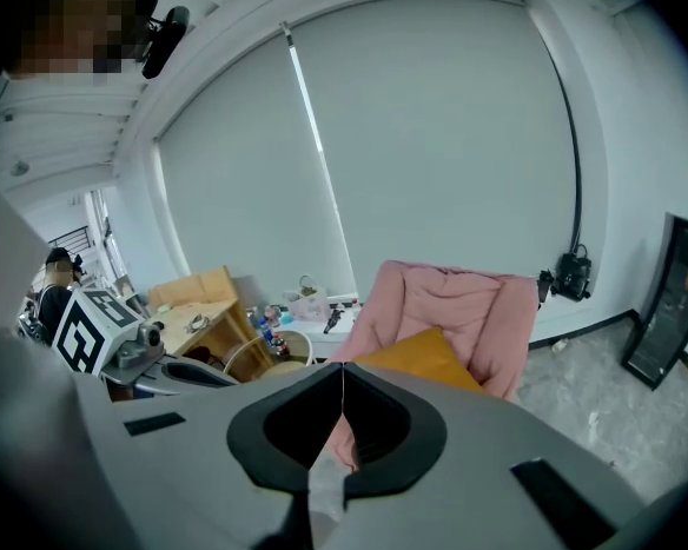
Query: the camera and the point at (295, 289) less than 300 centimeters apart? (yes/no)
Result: Yes
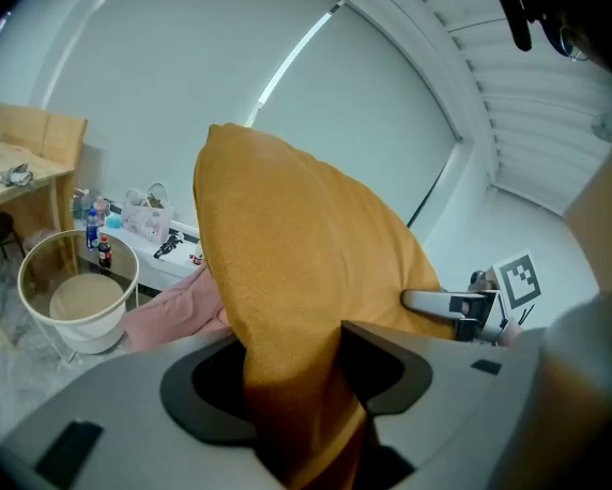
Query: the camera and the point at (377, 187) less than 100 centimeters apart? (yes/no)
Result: No
